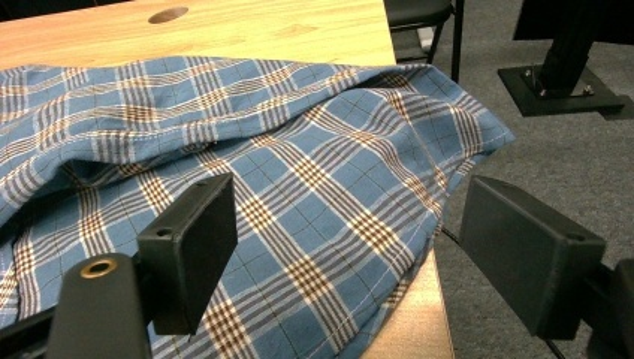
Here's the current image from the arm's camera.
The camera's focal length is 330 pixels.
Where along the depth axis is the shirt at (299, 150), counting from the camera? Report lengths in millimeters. about 173 millimeters
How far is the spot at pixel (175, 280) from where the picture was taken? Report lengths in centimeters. about 6.7 centimeters
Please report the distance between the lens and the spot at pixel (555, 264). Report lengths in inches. about 2.5 inches
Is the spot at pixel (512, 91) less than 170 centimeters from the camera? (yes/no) yes
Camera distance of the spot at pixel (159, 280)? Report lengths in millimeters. about 67 millimeters
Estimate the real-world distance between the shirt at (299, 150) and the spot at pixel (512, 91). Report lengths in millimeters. about 1282 millimeters
